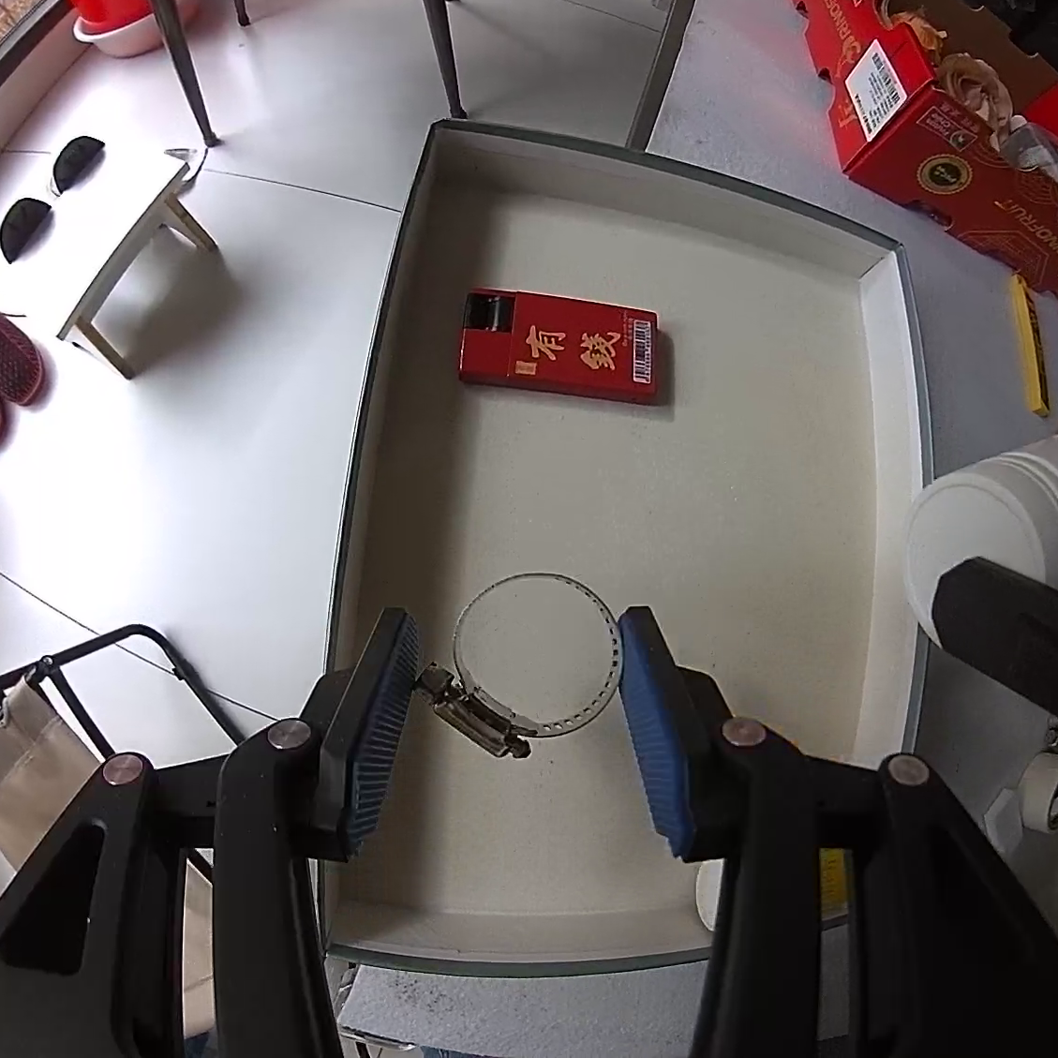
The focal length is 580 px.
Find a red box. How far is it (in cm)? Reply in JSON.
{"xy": [530, 340], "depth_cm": 18.8}
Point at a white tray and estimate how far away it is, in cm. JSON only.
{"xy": [744, 505], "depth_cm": 20.0}
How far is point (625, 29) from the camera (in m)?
0.938
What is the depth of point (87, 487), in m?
0.659
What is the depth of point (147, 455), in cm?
67.9
